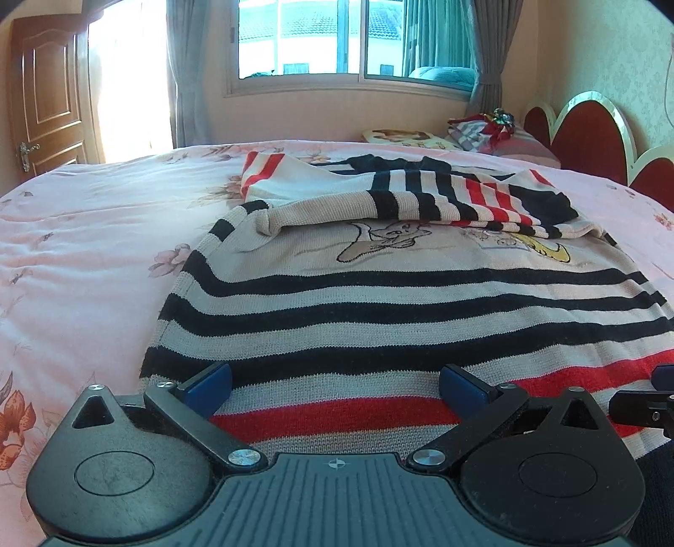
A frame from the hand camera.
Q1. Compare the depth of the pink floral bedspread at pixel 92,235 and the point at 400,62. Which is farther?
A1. The point at 400,62

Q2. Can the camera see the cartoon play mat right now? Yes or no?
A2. No

